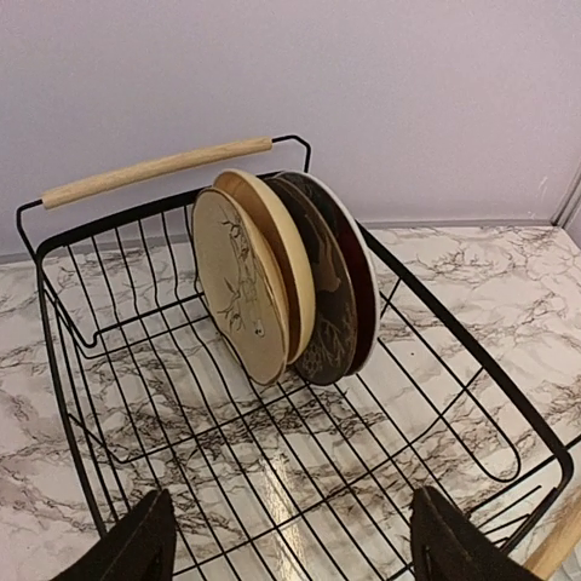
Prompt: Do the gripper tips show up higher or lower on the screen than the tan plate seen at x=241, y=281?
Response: lower

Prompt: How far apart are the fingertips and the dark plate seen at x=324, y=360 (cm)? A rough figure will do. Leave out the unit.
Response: 30

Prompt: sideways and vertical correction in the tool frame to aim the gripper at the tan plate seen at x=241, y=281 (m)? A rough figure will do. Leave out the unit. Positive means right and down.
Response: [-0.05, 0.06]

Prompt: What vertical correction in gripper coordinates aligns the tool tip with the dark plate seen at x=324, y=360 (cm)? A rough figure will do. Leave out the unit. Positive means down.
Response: 13

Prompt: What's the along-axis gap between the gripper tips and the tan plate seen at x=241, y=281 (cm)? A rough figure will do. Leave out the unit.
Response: 31

